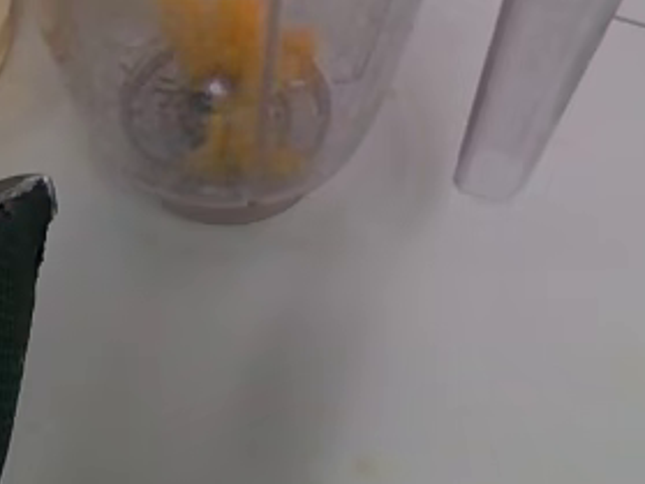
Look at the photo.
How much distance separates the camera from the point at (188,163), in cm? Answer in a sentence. The point at (188,163) has a depth from the camera of 27.1 centimeters.
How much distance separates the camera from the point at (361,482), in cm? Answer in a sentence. The point at (361,482) has a depth from the camera of 25.5 centimeters.
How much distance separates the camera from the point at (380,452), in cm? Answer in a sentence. The point at (380,452) has a depth from the camera of 26.1 centimeters.
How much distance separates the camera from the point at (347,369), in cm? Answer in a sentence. The point at (347,369) has a depth from the camera of 27.6 centimeters.
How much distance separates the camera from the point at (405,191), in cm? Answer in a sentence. The point at (405,191) has a depth from the camera of 31.5 centimeters.
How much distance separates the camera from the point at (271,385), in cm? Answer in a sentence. The point at (271,385) has a depth from the camera of 27.1 centimeters.
